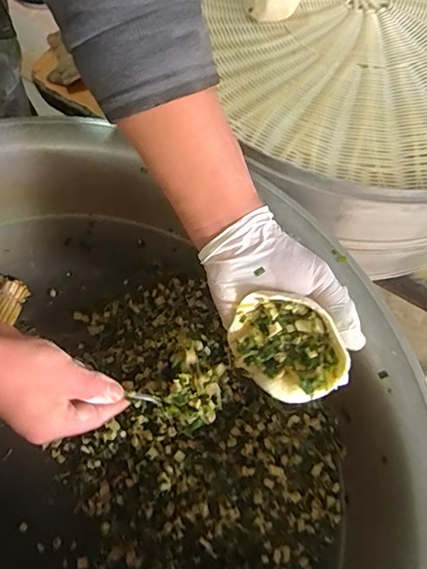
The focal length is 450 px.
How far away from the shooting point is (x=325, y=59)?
1.631ft

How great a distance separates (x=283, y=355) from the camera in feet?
1.199

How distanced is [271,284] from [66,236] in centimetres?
30.1

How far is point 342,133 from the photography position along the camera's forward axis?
0.460 metres

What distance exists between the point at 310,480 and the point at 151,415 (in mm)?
170

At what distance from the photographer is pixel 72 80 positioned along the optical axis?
0.720 meters

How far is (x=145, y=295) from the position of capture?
57.7 cm

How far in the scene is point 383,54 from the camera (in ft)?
1.658

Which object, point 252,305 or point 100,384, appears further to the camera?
point 100,384

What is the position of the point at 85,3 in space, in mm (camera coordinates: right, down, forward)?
(-84, -185, 296)

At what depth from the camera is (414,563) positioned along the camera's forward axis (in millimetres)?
333

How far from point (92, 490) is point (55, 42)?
2.366 feet

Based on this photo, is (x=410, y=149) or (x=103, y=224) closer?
(x=410, y=149)

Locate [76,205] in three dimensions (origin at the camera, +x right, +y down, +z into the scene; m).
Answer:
(-0.158, -0.091, 0.519)

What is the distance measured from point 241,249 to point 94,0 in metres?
0.197

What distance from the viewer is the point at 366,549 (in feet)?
1.237

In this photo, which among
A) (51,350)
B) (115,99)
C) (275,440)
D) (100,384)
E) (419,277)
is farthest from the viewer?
(419,277)

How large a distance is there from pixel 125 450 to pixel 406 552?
29.0cm

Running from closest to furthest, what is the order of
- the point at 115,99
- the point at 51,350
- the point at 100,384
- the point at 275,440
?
the point at 115,99
the point at 51,350
the point at 100,384
the point at 275,440

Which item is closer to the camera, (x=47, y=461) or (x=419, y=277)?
(x=47, y=461)

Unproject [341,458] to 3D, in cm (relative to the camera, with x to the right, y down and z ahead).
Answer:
(12.2, 16.6, 42.9)

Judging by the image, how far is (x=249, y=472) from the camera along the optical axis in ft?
1.414

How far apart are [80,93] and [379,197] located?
0.519 meters
